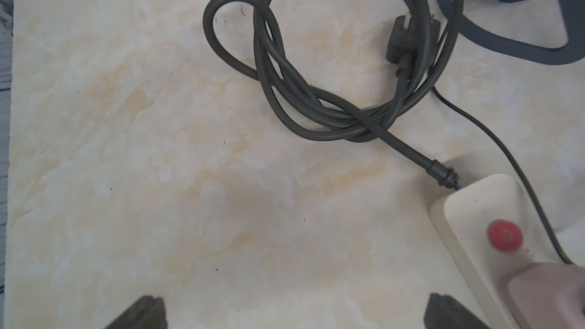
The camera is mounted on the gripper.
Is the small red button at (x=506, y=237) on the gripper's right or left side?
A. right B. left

A

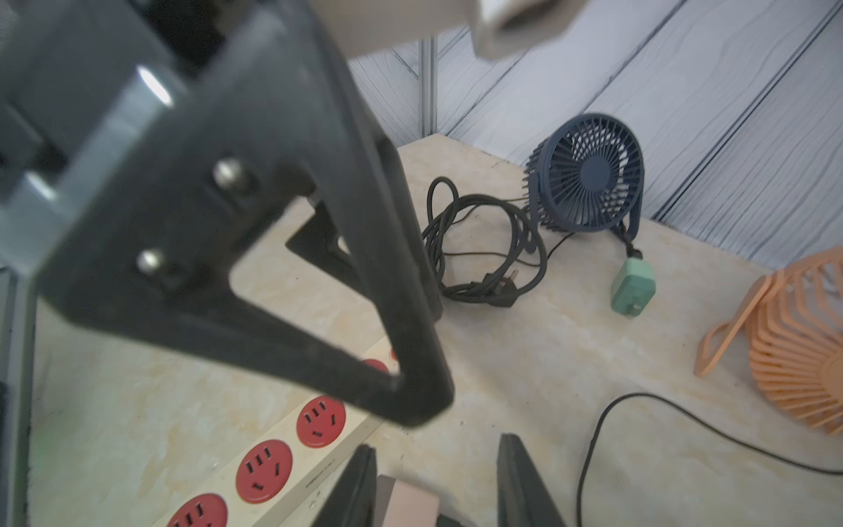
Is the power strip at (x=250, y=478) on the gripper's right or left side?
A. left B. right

A

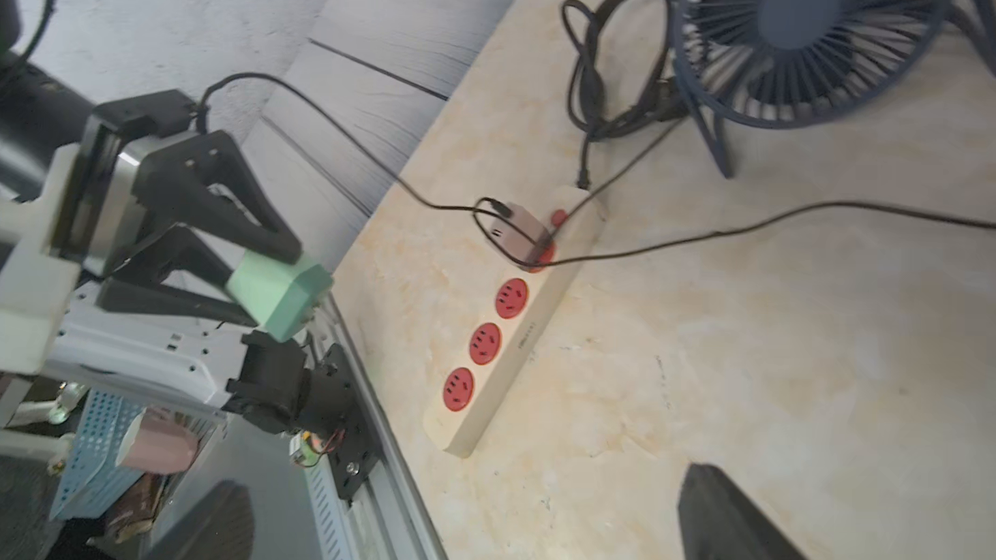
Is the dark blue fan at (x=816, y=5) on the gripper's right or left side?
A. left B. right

B

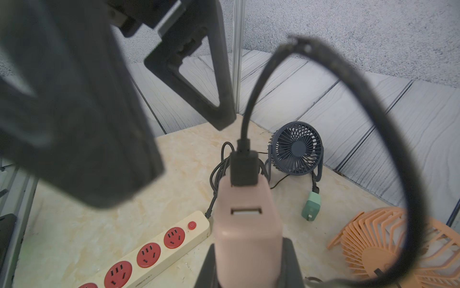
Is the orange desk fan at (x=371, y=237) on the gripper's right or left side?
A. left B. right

B

